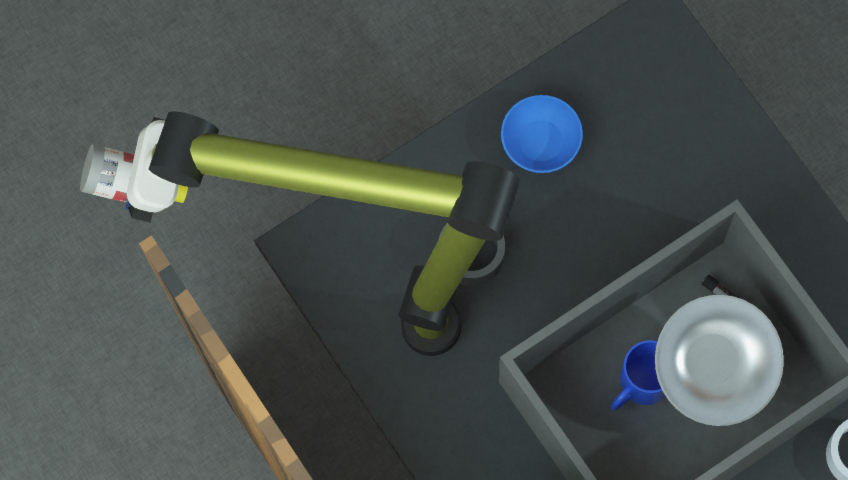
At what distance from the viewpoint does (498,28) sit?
4214 mm

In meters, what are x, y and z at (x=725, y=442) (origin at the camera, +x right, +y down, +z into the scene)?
(0.430, 0.289, 3.382)

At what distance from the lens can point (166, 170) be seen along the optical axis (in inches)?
111.35

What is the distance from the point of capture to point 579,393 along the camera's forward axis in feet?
11.175

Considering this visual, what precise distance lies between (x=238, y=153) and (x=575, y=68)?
0.873 metres

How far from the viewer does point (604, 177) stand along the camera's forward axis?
3493mm

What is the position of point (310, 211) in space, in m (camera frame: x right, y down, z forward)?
(-0.167, -0.042, 3.491)

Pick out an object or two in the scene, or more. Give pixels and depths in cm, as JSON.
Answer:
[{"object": "mug", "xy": [639, 377], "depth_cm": 340.6}]

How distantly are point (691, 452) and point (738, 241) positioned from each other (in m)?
0.308

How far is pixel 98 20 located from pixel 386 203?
1620 mm

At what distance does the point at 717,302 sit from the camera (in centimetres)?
330.4

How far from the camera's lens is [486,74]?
165.02 inches

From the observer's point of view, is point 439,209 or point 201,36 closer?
point 439,209

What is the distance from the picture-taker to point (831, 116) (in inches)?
163.60

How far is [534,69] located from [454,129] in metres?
0.152

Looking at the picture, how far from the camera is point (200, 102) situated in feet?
13.750

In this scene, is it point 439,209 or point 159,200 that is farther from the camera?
point 159,200

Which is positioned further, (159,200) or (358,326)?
(358,326)
